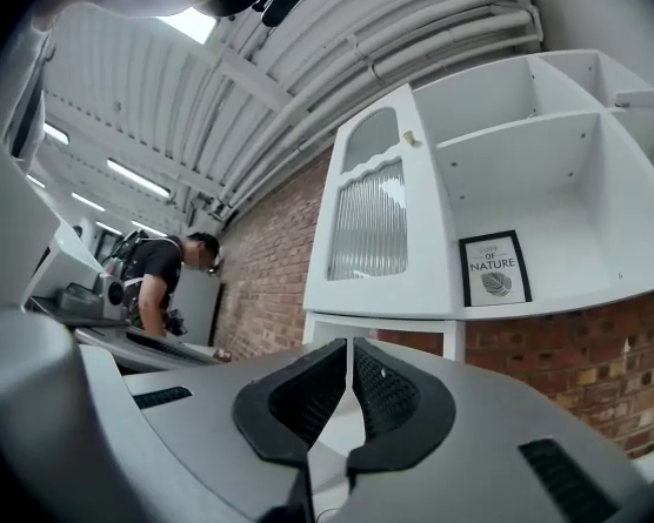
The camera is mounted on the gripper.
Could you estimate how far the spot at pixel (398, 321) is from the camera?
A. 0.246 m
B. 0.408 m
A.
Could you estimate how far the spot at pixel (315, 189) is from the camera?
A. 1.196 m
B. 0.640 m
A.
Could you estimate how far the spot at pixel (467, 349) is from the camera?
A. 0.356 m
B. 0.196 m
A.
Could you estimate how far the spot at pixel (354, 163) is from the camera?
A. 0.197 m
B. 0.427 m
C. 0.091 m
B.
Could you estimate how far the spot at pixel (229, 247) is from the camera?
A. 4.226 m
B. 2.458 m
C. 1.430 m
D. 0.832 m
B.
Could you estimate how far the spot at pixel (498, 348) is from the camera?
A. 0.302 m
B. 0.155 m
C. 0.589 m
A.
